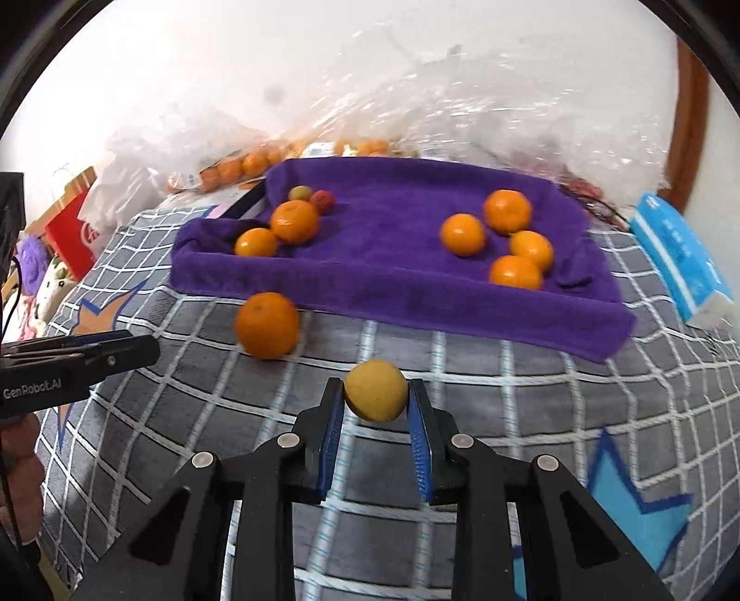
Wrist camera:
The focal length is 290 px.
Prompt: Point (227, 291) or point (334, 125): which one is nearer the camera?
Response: point (227, 291)

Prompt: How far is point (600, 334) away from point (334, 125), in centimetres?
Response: 39.6

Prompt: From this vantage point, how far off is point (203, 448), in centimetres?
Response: 12.0

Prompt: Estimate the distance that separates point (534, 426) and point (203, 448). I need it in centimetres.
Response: 17.6

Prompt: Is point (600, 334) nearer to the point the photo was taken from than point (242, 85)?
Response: Yes

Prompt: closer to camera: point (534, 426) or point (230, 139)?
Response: point (534, 426)

